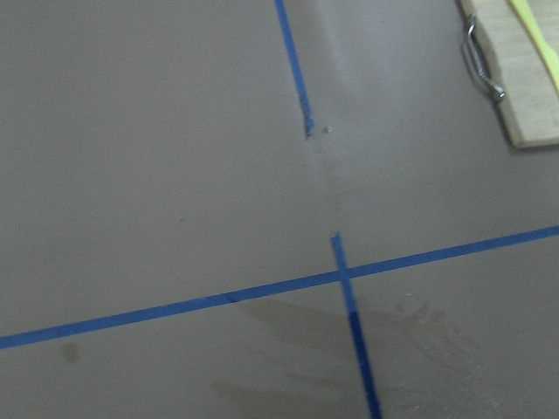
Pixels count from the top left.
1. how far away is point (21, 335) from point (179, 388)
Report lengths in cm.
13.9 cm
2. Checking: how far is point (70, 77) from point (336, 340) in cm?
37.2 cm
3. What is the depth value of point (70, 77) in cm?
41.5 cm
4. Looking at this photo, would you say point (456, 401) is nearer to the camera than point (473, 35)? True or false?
true
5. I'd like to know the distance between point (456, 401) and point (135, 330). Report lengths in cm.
29.3 cm
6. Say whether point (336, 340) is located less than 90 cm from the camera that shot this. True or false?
true
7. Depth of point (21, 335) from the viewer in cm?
33.7 cm
